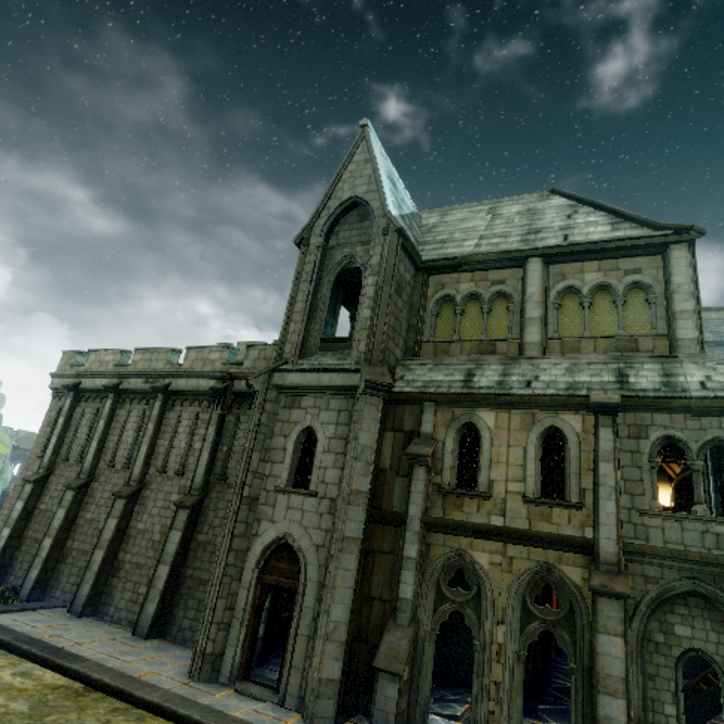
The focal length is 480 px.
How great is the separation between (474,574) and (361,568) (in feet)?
10.6

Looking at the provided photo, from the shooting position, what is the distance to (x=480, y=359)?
15.3m

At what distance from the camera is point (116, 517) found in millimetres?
19549

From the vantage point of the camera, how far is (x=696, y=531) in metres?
10.5

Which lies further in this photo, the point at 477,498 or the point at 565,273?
the point at 565,273

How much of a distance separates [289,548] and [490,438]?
658cm

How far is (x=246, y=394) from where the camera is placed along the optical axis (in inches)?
765

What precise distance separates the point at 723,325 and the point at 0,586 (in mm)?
56582

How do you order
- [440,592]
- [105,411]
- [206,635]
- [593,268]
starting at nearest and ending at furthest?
1. [440,592]
2. [206,635]
3. [593,268]
4. [105,411]

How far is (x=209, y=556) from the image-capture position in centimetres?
1755

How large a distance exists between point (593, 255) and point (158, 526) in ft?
61.2

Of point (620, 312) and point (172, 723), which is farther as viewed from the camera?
point (620, 312)

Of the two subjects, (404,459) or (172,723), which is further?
(404,459)

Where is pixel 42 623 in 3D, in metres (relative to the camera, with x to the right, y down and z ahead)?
(-10.54, 8.63, 16.83)

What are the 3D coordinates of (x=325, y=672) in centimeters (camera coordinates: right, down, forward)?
(-85, 755, 1201)

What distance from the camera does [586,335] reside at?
14.3 m

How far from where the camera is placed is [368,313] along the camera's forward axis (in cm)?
1546

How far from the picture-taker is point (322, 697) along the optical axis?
38.9 ft

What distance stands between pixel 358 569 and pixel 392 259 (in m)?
9.56

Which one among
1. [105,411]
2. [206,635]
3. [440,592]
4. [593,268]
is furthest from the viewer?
[105,411]

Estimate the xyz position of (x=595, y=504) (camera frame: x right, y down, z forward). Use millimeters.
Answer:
(5634, 3405, 11310)

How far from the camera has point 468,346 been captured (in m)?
16.1

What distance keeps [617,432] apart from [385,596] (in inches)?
296
